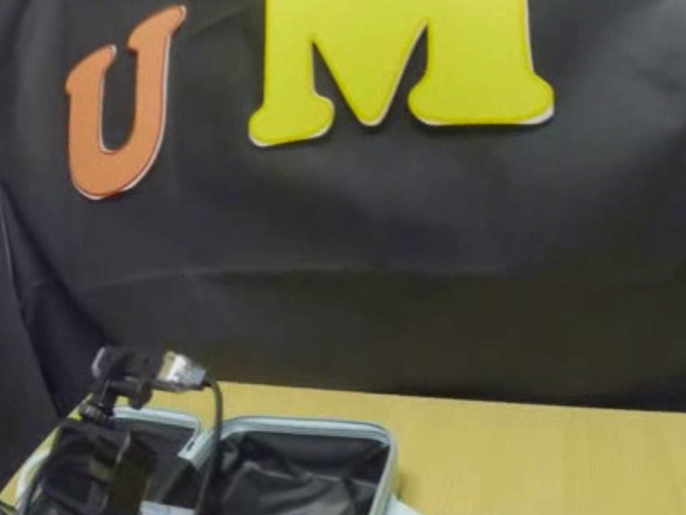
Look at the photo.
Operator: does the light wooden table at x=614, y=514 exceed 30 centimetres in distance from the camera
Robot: Yes
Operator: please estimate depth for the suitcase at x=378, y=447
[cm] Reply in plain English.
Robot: Looks like 52.6 centimetres.
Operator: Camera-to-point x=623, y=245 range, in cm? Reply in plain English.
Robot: It's 60.2 centimetres away.
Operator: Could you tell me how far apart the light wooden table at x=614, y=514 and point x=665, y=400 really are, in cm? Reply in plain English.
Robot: 26.3 centimetres
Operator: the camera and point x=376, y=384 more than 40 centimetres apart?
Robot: Yes
